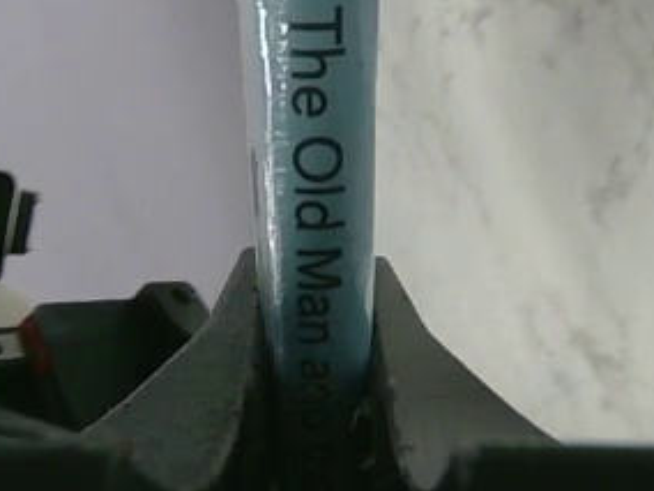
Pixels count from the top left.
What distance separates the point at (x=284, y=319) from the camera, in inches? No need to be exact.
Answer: It's roughly 4 in from the lens.
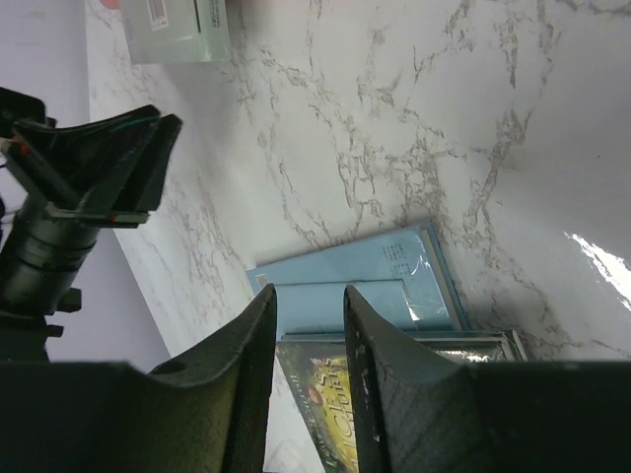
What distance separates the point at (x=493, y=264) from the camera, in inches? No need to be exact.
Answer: It's roughly 7 in from the lens.
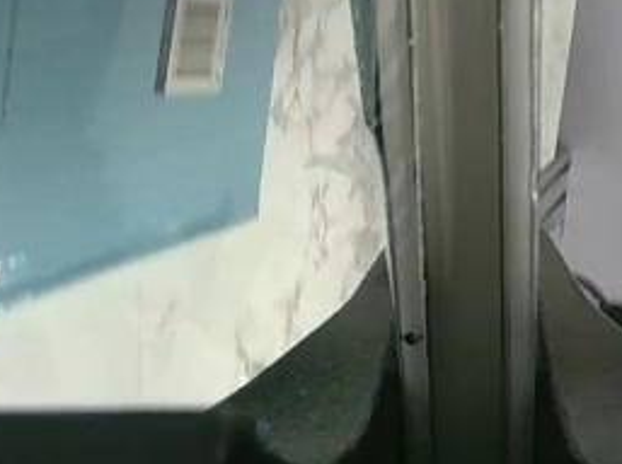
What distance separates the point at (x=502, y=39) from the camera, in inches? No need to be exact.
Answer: It's roughly 3 in from the lens.
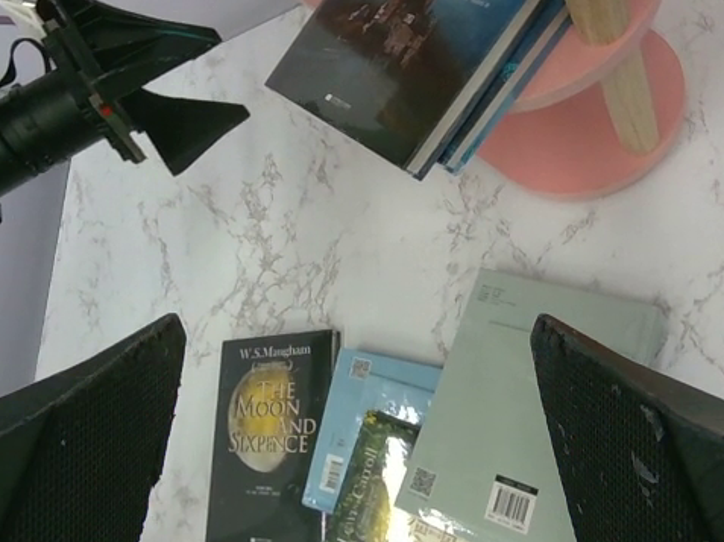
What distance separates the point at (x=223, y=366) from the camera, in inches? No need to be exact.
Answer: It's roughly 27 in from the lens.
